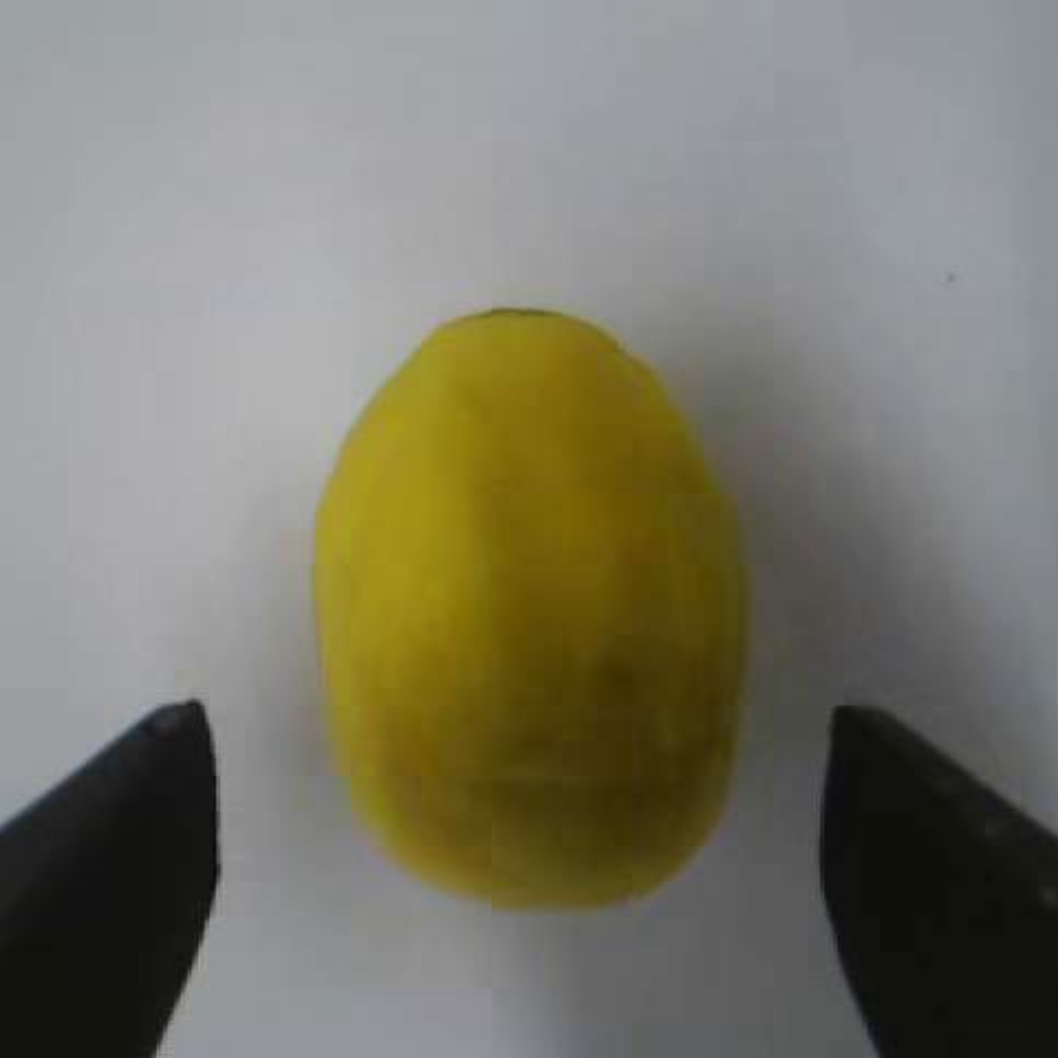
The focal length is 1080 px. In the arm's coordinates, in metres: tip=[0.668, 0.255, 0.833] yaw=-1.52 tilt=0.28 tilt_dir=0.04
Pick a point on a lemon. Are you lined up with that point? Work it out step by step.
Lemon: pixel (532, 607)
Where the gripper would land: (514, 725)
Error right in the picture ≈ 0.001 m
Error up in the picture ≈ 0.023 m
Picture right, in the arm's axes = (cos(yaw), sin(yaw)) = (cos(-1.52), sin(-1.52)) = (0.051, -0.999)
Picture up, in the arm's axes = (-sin(yaw), cos(yaw)) = (0.999, 0.051)
Move = error right * picture right + error up * picture up = 0.001 * (0.051, -0.999) + 0.023 * (0.999, 0.051) = (0.023, 0.000) m
Goal = tip + move = (0.668, 0.255) + (0.023, 0.000) = (0.691, 0.255) m
Distance to move = sqrt(0.023^2 + 0.000^2) = 0.023 m
Lined up (within 0.02 m)? 0.023 >= 0.02, so no
